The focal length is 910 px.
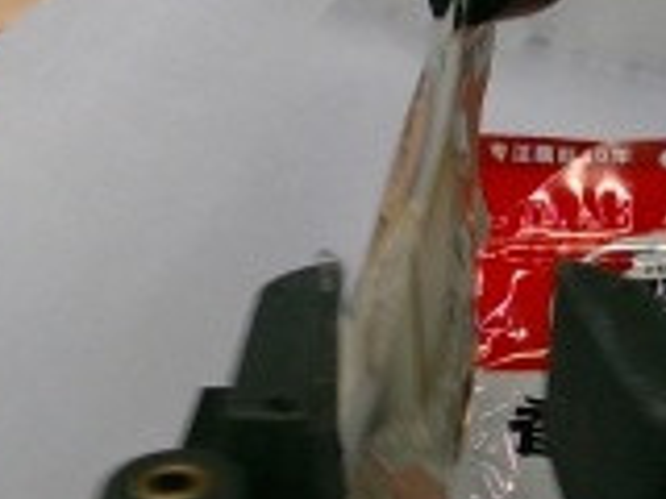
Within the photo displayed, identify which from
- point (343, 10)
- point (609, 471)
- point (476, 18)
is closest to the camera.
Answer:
point (609, 471)

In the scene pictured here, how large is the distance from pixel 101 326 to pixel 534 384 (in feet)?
0.544

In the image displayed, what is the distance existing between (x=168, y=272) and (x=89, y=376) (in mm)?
54

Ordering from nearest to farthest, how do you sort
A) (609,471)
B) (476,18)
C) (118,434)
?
(609,471) → (476,18) → (118,434)

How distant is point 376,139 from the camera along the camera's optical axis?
1.325ft

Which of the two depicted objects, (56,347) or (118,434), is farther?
(56,347)

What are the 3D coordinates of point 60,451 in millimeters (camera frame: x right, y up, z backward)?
(-96, -71, -318)

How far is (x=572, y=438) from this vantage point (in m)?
0.095

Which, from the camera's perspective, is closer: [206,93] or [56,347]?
[56,347]

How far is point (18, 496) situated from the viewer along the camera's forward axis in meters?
0.308

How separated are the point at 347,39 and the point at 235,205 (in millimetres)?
119

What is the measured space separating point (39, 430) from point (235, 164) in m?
0.143

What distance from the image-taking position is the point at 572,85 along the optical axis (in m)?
0.413

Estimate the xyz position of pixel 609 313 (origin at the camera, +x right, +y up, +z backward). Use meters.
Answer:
(0.029, -0.007, -0.094)

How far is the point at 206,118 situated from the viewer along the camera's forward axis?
42.6 centimetres

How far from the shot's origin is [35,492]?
30.8 centimetres

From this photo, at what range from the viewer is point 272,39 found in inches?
18.11

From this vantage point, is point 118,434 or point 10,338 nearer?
point 118,434

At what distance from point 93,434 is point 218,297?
0.071 m

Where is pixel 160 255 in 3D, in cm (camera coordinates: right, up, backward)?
(-7.0, -0.3, -37.2)

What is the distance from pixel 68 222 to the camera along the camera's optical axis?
1.283 feet

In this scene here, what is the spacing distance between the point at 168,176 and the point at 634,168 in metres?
0.197

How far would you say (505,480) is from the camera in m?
0.282
